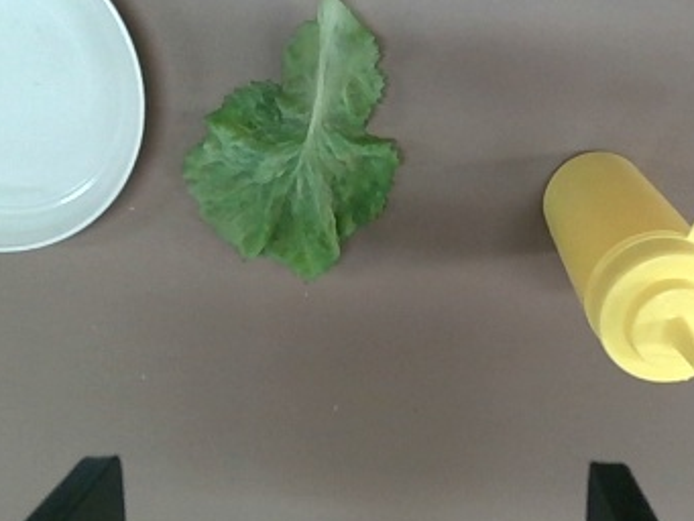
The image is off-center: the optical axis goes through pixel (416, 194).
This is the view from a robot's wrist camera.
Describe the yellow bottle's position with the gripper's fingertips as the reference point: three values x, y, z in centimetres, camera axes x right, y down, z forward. [11.3, -1.5, 16.1]
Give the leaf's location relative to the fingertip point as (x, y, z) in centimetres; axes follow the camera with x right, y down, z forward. [-6.7, -7.1, 30.6]
